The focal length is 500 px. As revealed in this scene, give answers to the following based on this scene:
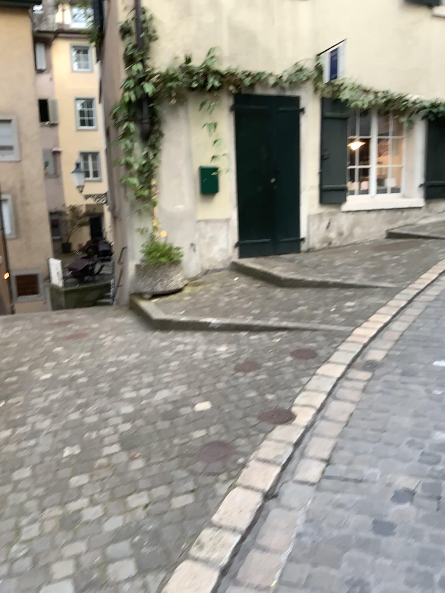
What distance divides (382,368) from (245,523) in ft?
5.79

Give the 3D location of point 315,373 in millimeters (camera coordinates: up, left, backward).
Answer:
(-529, -620, -3361)

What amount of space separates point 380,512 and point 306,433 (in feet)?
2.26

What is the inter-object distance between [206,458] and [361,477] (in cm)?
73

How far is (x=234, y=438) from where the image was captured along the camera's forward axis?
2.59 m

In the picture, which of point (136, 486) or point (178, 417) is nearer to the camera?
point (136, 486)

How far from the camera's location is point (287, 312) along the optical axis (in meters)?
4.81

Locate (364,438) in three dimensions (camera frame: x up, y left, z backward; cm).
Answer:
(-74, -73, -257)

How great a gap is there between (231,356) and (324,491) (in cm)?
175

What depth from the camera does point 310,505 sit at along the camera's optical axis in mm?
2104

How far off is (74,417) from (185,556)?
1.46 meters

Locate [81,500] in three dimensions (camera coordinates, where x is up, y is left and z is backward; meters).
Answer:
(-0.92, 0.63, -2.21)

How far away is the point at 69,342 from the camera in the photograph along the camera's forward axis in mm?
4852

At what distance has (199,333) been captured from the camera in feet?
15.3

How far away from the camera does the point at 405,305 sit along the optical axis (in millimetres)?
4598

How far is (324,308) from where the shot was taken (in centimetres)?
476

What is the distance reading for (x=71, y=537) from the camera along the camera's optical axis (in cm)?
199

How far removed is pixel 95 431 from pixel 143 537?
1.00 m

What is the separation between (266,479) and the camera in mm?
2244
